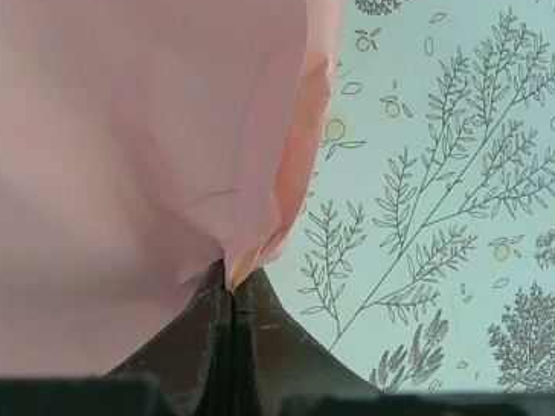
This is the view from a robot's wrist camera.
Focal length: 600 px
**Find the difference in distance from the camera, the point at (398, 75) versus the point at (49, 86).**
0.059 m

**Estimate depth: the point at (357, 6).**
0.233 m

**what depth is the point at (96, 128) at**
0.189 m

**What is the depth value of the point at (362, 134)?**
0.239 m

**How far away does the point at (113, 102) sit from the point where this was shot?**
0.188 m

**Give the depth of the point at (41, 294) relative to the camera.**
0.188 m

